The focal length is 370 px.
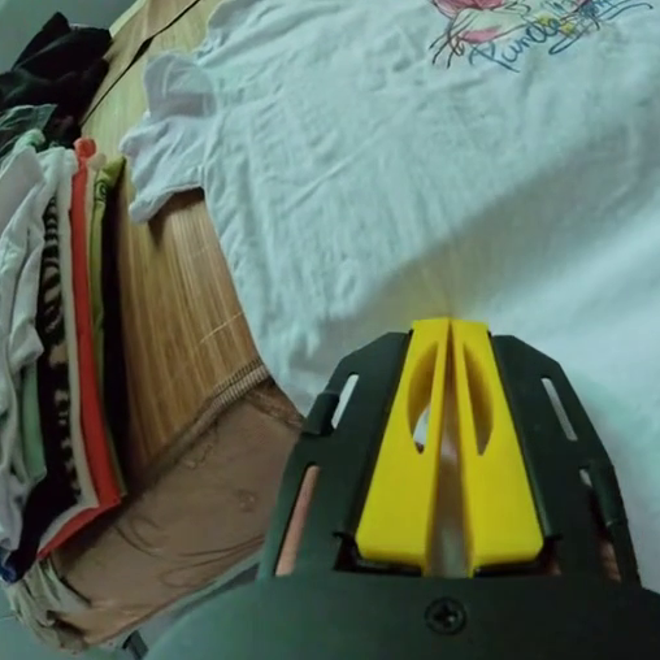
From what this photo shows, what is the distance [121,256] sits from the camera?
0.342 m

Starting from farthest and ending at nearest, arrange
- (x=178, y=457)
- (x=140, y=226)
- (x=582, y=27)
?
(x=140, y=226), (x=178, y=457), (x=582, y=27)

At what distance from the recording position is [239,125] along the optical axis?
0.285 m

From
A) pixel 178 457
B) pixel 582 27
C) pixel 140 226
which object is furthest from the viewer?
pixel 140 226

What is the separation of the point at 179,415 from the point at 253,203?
0.504ft

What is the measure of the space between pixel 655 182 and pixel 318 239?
181 millimetres

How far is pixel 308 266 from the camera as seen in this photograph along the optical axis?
20.8 cm

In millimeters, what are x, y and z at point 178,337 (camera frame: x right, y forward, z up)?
(-116, 276, -5)

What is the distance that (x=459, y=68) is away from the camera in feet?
0.622

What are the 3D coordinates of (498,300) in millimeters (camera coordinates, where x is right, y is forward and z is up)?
(73, 149, 13)

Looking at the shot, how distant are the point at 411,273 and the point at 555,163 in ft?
0.304

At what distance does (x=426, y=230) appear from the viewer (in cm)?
17.5

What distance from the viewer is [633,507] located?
0.321 feet

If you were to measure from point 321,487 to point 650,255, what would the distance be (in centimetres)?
15.6

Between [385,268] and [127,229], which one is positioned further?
[127,229]

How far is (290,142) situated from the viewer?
0.249 m

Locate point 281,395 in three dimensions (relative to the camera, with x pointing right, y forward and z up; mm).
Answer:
(-28, 210, -37)

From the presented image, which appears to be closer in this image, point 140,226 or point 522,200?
point 522,200

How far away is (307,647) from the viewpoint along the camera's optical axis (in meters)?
0.044

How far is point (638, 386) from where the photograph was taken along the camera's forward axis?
10.7cm

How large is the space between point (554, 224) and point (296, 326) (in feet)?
0.459

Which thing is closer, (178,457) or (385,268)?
(385,268)

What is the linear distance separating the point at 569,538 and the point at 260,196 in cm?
24.8
